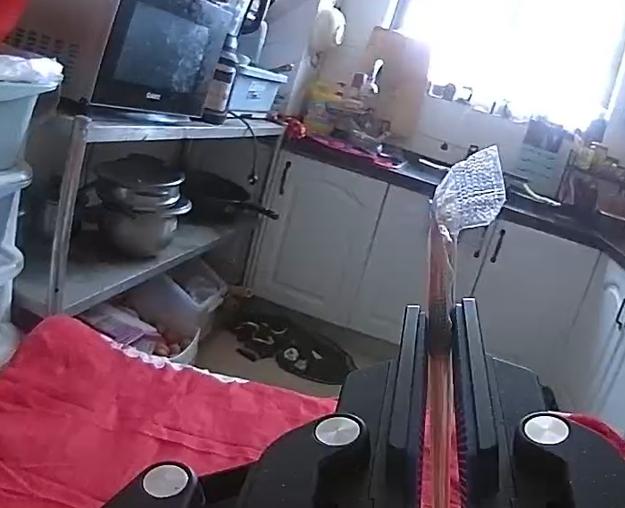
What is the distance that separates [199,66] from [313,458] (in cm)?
121.8

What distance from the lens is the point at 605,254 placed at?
1.752 m

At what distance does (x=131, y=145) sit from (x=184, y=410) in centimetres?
130.8

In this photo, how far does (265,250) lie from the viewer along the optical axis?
84.12 inches

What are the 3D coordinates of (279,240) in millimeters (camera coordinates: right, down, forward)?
(-129, -50, 2114)

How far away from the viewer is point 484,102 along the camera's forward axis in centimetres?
234.6

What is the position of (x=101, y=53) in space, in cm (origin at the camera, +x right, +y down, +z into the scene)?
(-38.8, -33.6, 87.9)

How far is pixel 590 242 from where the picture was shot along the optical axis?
5.936ft

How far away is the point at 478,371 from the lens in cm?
8.9

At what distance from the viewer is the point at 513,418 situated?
0.080 m

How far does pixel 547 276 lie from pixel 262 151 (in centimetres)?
115.1

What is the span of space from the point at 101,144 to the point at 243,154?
0.635 metres

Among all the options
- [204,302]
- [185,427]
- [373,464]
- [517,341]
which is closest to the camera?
[373,464]

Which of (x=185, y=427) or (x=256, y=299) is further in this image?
(x=256, y=299)

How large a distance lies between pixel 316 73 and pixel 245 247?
883 millimetres

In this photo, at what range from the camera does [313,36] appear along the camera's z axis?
2192 millimetres

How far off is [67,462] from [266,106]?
1610mm

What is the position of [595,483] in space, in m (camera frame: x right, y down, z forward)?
(0.036, 0.032, 0.062)

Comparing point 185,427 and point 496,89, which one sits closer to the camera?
point 185,427

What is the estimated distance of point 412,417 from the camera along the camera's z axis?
0.083 metres

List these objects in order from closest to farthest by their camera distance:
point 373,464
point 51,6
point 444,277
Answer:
point 373,464 < point 444,277 < point 51,6

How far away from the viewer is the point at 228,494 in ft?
0.257
